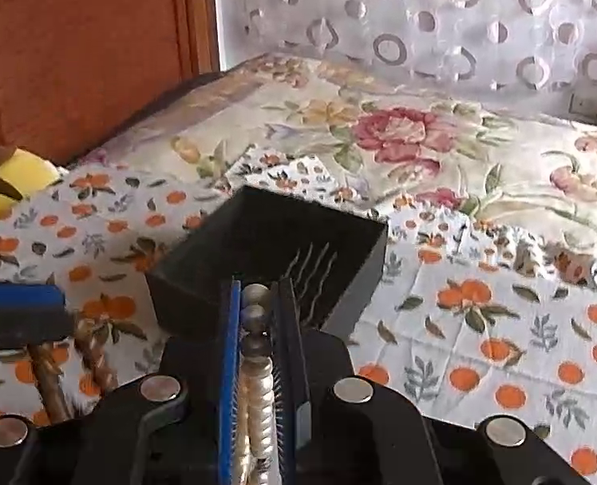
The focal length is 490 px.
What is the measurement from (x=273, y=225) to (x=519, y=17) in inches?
73.41

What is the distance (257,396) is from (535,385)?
0.839ft

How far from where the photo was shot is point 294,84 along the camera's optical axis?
1396mm

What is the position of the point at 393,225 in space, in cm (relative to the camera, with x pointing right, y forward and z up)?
(17.5, 89.2, 2.8)

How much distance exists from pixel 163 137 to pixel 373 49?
1395 millimetres

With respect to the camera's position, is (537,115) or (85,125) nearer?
(85,125)

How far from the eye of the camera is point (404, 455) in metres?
0.07

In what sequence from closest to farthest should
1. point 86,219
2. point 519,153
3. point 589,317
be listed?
point 589,317 → point 86,219 → point 519,153

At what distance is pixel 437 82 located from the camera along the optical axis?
2065mm

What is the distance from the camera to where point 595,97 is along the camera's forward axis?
176.3 cm

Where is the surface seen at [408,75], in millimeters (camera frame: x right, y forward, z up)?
(509, 2104, 741)

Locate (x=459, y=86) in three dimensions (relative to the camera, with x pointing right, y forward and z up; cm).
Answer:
(73.0, 203.6, 67.1)

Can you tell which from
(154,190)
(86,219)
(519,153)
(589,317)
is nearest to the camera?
(589,317)

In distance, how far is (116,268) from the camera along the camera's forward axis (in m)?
0.41

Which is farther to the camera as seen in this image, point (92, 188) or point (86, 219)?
point (92, 188)

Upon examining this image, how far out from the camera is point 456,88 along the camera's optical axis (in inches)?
80.45

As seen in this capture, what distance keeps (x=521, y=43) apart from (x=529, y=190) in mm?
1172

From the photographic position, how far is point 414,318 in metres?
0.36

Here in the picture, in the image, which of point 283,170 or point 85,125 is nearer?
point 283,170

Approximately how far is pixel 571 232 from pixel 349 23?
159.1cm

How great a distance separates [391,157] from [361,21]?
1.22 meters

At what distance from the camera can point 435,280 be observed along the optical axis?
39.1cm

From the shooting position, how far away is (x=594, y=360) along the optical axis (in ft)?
1.02
